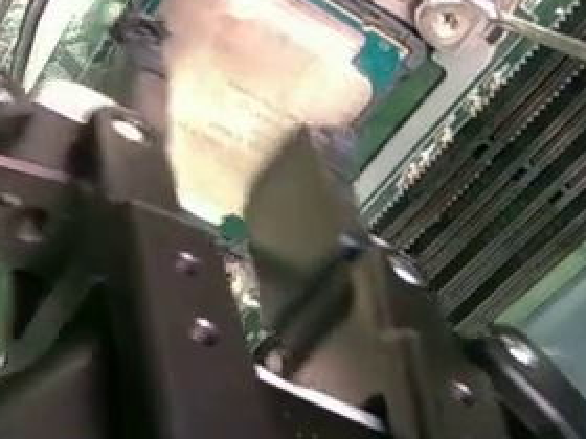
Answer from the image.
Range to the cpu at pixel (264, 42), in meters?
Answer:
About 0.148 meters.
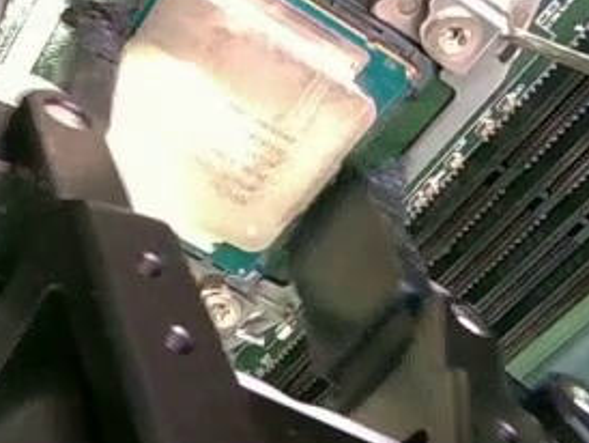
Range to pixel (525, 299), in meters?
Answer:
About 0.180 meters.
